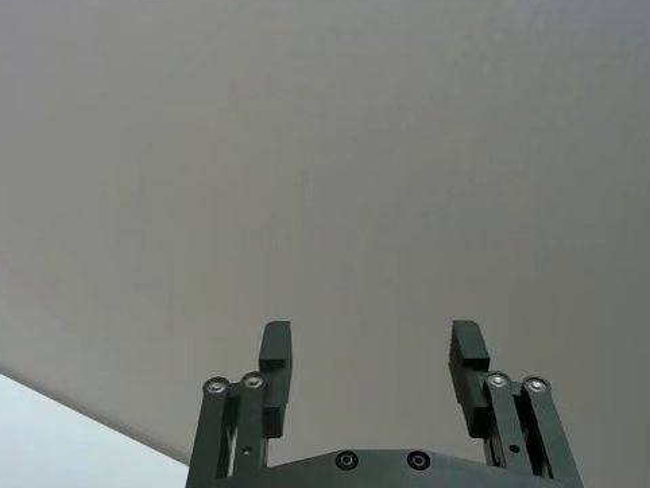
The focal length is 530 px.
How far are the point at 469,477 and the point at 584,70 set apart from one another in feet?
0.797

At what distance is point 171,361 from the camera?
1.229 ft

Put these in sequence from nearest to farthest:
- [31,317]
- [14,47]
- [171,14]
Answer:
1. [171,14]
2. [14,47]
3. [31,317]

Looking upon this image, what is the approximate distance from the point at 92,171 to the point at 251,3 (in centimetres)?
15.9

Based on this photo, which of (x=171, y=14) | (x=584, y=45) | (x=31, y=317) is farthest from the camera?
(x=31, y=317)

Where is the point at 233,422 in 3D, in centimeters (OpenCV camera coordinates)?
(-2.5, 4.8, 14.6)

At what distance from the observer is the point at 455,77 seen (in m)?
0.294

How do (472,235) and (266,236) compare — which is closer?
(472,235)

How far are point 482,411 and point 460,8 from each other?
22.8 centimetres

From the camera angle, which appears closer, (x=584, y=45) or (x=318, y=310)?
(x=584, y=45)

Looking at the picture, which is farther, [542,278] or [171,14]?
[171,14]

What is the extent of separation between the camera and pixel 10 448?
0.349 metres

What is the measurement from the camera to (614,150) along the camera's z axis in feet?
0.910

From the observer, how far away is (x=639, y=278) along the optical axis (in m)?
0.283

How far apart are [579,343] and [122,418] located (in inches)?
12.45

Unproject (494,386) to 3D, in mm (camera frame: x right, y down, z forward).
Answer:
(48, 40, 149)

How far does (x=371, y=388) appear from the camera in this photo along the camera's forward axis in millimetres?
336

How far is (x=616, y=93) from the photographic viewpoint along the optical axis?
10.75 inches

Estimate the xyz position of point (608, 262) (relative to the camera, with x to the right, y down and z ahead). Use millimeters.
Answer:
(156, 10, 286)

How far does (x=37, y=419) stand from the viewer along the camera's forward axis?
1.247ft

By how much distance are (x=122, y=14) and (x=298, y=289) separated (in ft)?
0.700

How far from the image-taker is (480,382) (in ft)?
0.505

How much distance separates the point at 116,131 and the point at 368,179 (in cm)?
17.6
